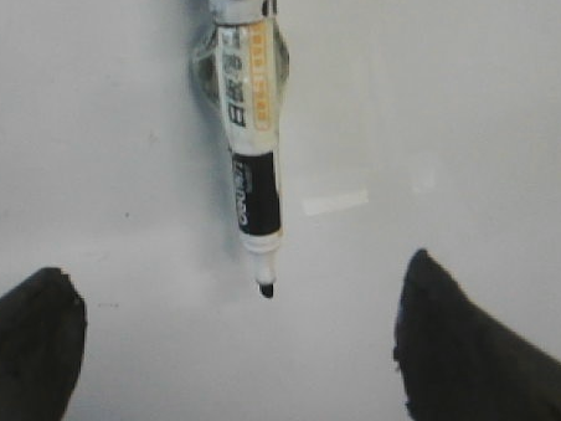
Q: Depth to point [498, 152], please.
A: 24 cm
Q: Along the viewing direction, how far away is point [14, 301]?
A: 10 cm
Q: depth check: point [238, 102] vs point [330, 137], which is farther
A: point [330, 137]
